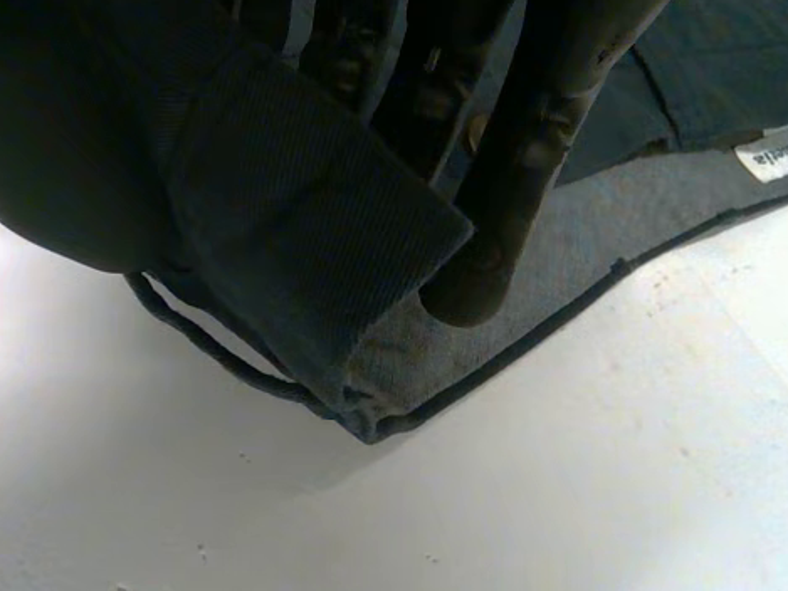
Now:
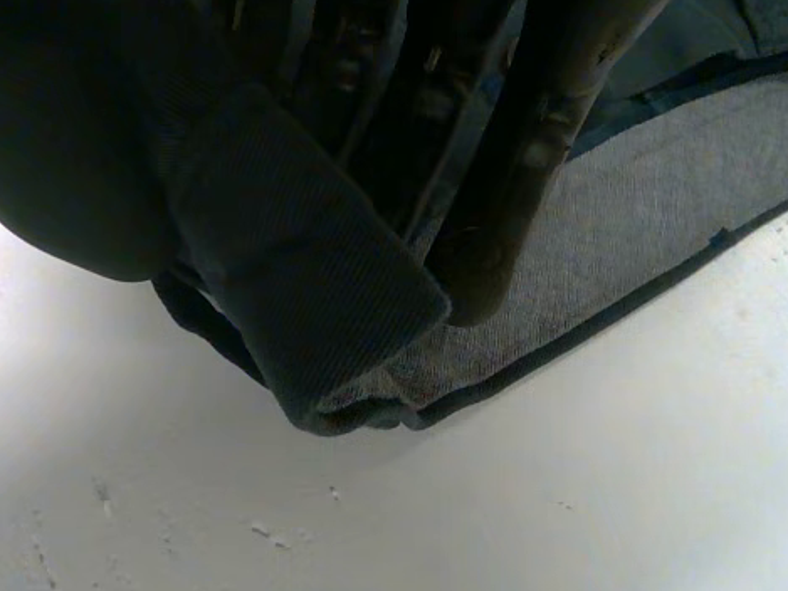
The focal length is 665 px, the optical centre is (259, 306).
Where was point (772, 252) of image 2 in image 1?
[648, 305]
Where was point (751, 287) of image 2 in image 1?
[627, 340]
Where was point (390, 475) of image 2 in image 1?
[259, 533]
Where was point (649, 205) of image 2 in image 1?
[533, 260]
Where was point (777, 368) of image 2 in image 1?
[646, 418]
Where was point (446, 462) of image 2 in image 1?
[316, 518]
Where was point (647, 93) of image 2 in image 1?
hidden
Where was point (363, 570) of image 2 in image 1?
out of view
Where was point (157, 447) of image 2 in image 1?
[25, 508]
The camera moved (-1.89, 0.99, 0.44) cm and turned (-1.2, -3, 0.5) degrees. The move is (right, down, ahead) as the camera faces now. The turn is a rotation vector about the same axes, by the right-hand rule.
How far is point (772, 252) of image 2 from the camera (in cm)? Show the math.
Match in image 1: (648, 305)
Lens distortion: small
Without the rotation = (648, 305) rotated by (1.2, 3, -0.5) degrees = (696, 287)
Parallax in x = 696 - 772 = -76 px
Pixels from centre = 696 - 259 = 437 px
Depth = (focal length · move right - pixels from centre · move ahead) / parallax = (665 · (-1.89) - 437 · 0.44) / (-76) = (-1256.85 - 192.28) / (-76) = -1449.13 / (-76) = 19.1 cm
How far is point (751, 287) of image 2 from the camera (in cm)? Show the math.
Match in image 1: (627, 340)
Lens distortion: small
Without the rotation = (627, 340) rotated by (1.2, 3, -0.5) degrees = (674, 323)
Parallax in x = 674 - 751 = -77 px
Pixels from centre = 674 - 259 = 415 px
Depth = (focal length · move right - pixels from centre · move ahead) / parallax = (665 · (-1.89) - 415 · 0.44) / (-77) = (-1256.85 - 182.6) / (-77) = -1439.45 / (-77) = 18.7 cm
